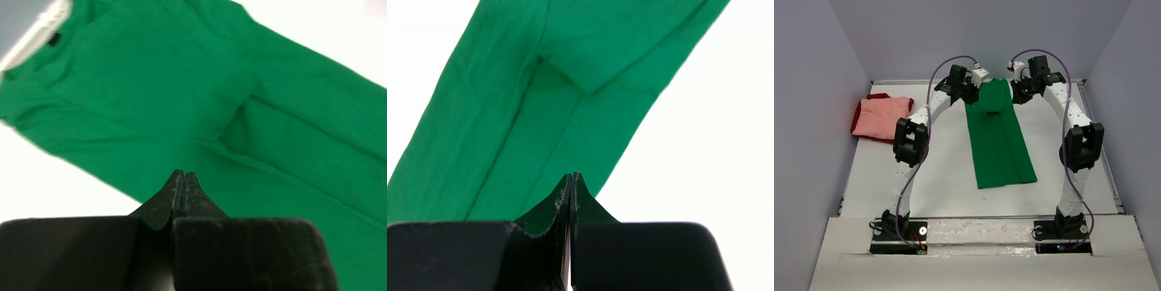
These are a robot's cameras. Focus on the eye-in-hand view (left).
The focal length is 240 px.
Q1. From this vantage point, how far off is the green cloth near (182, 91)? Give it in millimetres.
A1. 252 millimetres.

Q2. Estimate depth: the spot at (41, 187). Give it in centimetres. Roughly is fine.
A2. 25 centimetres.

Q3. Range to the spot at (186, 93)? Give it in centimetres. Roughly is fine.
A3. 25 centimetres.

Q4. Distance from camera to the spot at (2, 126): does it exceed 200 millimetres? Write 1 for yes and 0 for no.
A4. 1

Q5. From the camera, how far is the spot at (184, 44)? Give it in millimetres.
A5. 257 millimetres.

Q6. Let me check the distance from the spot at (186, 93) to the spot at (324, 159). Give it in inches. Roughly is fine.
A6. 7 inches.

